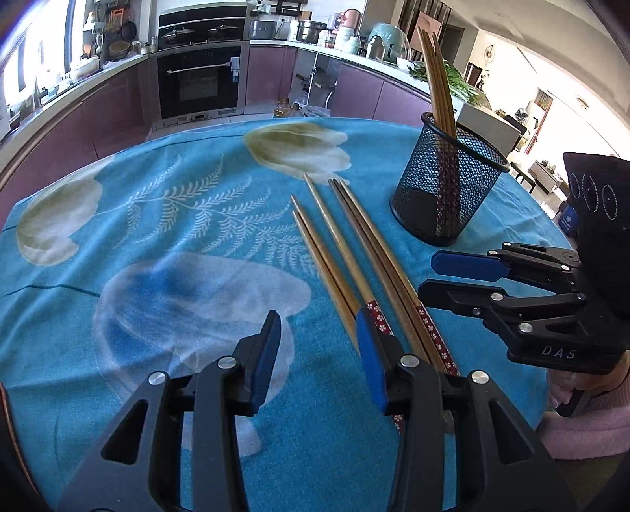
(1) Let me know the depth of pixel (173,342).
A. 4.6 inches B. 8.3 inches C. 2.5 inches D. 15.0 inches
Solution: A
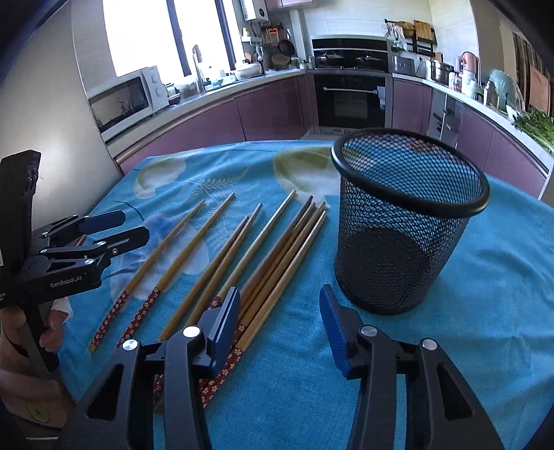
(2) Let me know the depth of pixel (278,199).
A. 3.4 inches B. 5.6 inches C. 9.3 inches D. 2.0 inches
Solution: C
